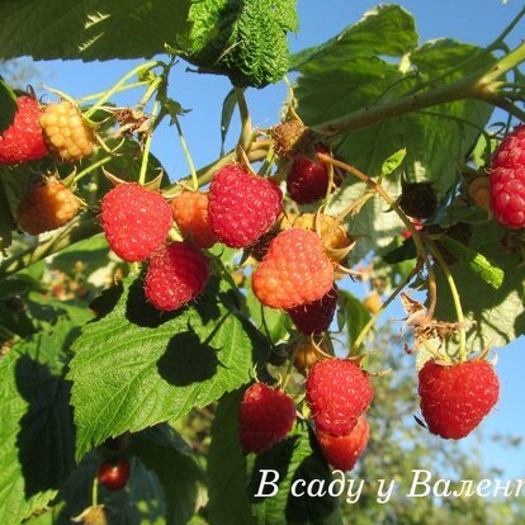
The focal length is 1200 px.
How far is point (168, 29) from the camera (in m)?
0.318
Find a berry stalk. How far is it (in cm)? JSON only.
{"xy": [439, 94], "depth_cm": 29.5}
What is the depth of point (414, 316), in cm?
28.2
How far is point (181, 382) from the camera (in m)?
0.286
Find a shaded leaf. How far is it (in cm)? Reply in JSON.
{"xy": [27, 434], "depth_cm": 33.5}
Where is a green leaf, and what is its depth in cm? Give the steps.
Position in the image: (379, 86)
Endpoints: (382, 8), (397, 233)
Span in the image = √((397 − 382)² + (233 − 8)²) = 225 px
Physical span ≈ 7.1 cm
Depth = focal length × physical span ÷ span in the image = 1200 × 7.1 ÷ 225 = 37.9 cm
